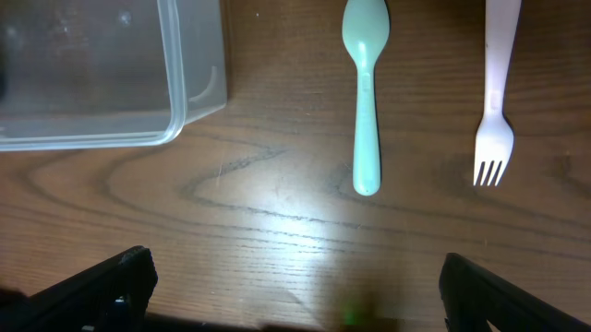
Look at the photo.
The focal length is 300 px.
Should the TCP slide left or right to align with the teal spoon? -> right
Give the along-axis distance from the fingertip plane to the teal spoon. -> approximately 16.3 centimeters
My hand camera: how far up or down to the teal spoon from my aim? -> up: 7.7 centimeters
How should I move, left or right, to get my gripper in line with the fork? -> right
